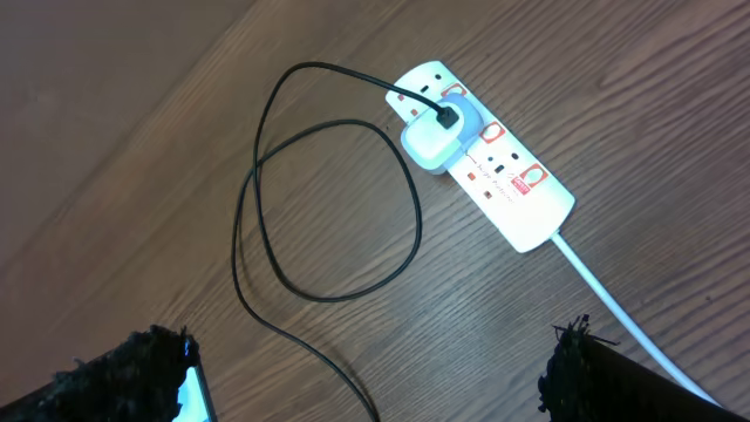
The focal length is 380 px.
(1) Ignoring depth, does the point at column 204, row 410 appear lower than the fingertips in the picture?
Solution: yes
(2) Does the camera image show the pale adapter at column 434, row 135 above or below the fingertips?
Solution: above
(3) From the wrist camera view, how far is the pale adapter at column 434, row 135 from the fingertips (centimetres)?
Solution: 26.5 cm
